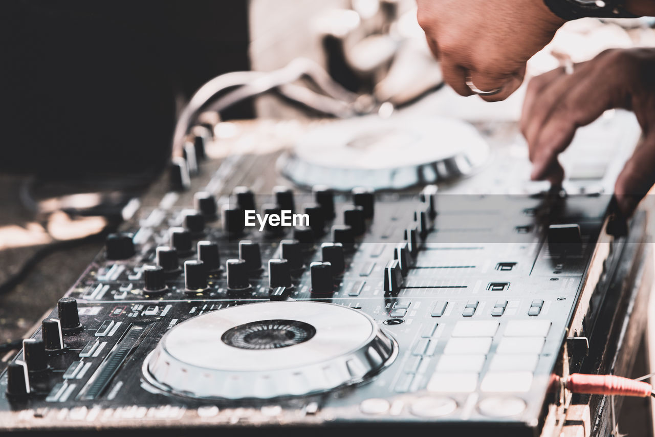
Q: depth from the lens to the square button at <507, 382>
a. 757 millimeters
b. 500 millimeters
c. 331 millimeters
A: a.
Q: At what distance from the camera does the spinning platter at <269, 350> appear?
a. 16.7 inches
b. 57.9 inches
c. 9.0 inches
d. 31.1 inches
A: d.
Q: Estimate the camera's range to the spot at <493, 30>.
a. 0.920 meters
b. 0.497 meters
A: a.
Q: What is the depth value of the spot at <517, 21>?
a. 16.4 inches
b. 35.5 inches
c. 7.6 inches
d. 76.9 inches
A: b.
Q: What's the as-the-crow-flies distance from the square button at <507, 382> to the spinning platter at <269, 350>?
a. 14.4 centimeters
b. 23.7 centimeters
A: a.
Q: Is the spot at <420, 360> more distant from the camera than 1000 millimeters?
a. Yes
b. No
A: b.
